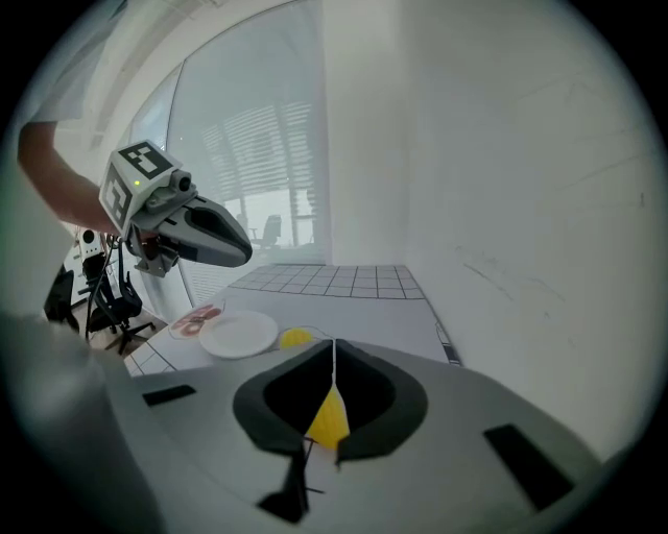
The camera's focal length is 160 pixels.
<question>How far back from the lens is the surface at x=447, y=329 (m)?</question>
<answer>0.231 metres from the camera.</answer>
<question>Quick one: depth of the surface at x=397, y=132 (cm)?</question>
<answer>The camera is 40.8 centimetres from the surface at x=397, y=132.</answer>
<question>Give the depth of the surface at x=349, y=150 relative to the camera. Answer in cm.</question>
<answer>Maybe 45.8 centimetres.</answer>
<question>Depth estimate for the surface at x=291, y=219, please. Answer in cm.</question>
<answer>I'd estimate 59.0 centimetres.</answer>
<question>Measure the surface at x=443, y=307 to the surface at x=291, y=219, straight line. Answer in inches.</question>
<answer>Somewhere around 22.1 inches.</answer>
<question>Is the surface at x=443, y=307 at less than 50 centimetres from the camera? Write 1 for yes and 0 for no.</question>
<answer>1</answer>
